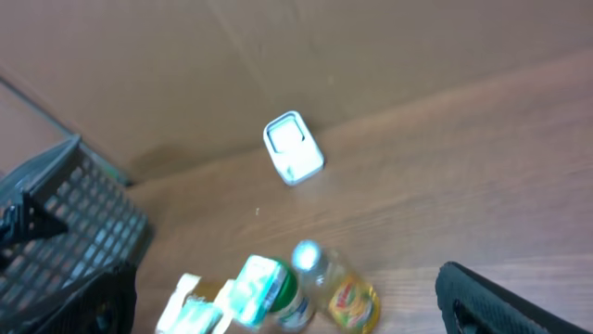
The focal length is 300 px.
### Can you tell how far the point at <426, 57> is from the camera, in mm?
~562 mm

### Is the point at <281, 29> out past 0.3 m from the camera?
yes

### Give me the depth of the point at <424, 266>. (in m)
~0.387 m

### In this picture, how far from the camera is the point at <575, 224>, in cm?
~34.0 cm

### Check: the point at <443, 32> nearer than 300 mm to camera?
no

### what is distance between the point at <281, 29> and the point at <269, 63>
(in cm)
~7.9 cm

